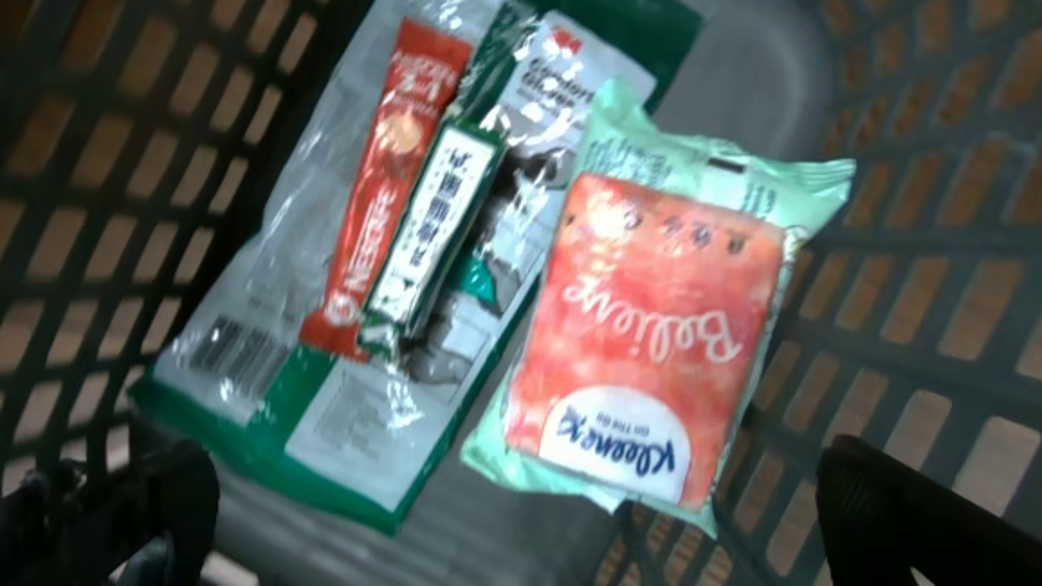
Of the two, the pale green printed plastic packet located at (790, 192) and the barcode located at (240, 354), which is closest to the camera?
pale green printed plastic packet
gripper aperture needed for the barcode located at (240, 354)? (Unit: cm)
3.6
